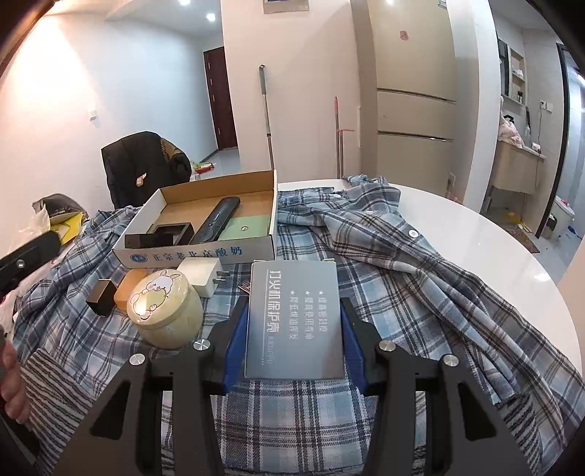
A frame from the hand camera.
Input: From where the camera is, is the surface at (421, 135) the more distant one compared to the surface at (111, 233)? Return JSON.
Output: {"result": true}
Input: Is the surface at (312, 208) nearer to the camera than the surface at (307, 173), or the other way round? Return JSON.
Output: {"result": "surface at (312, 208)"}
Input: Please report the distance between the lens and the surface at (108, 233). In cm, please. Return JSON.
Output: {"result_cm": 33.1}
